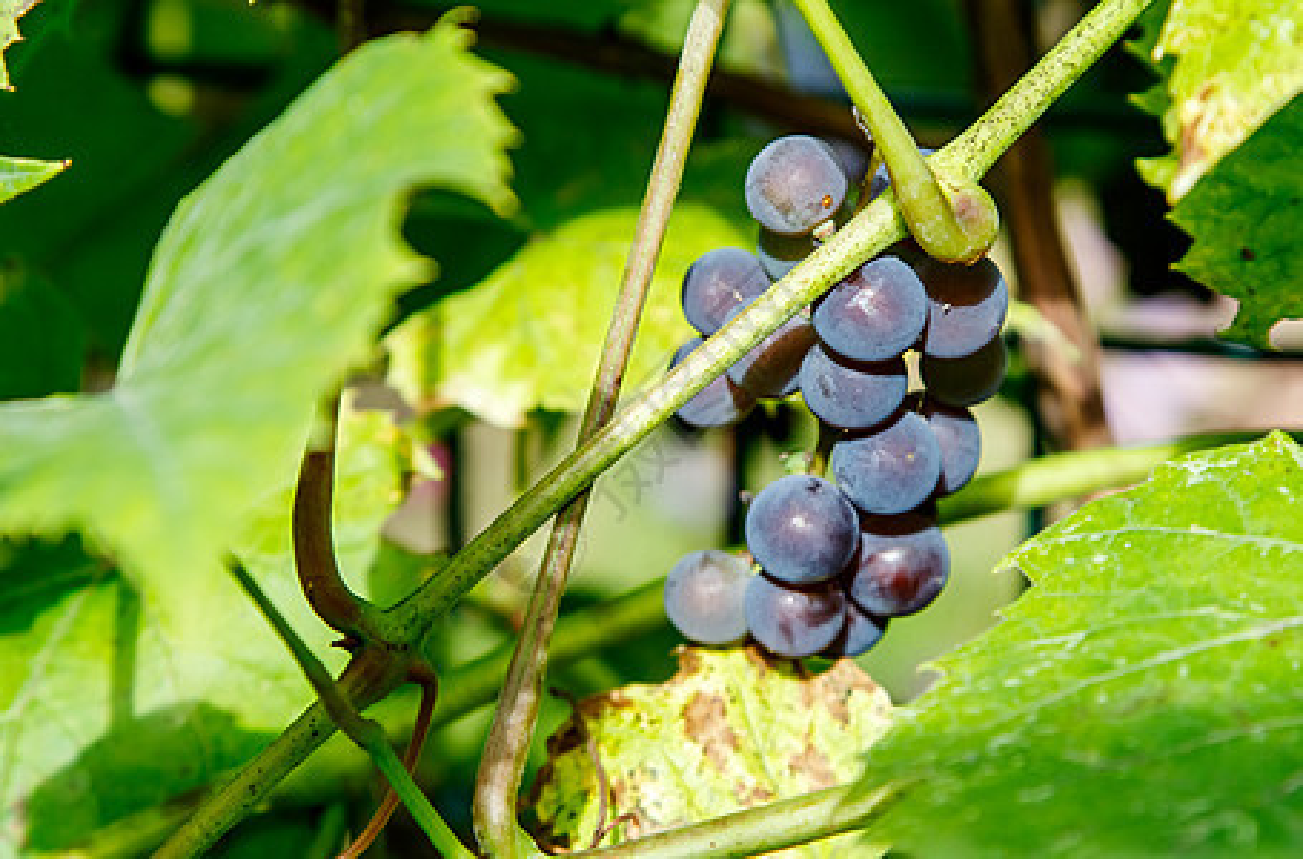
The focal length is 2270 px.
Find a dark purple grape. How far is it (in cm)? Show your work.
Position in the image: (803, 531)
Endpoints: (748, 511), (854, 551)
Span in the image = √((854 − 748)² + (551 − 511)²) = 113 px
Physical span ≈ 1.6 cm
Distance = focal length × physical span / span in the image = 2270 × 1.6 / 113 = 32.1 cm
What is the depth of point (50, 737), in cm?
36.5
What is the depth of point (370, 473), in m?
0.396
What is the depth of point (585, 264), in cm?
43.7
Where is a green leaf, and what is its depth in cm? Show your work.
Position in the image: (548, 319)
Endpoints: (402, 390), (734, 230)
Span in the image = √((734 − 402)² + (390 − 230)²) = 369 px
Physical span ≈ 7.0 cm
Distance = focal length × physical span / span in the image = 2270 × 7.0 / 369 = 43.1 cm
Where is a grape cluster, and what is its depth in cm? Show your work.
Position in the image: (854, 399)
Endpoints: (820, 651), (860, 164)
Span in the image = √((860 − 820)² + (651 − 164)²) = 489 px
Physical span ≈ 6.9 cm
Distance = focal length × physical span / span in the image = 2270 × 6.9 / 489 = 32.0 cm
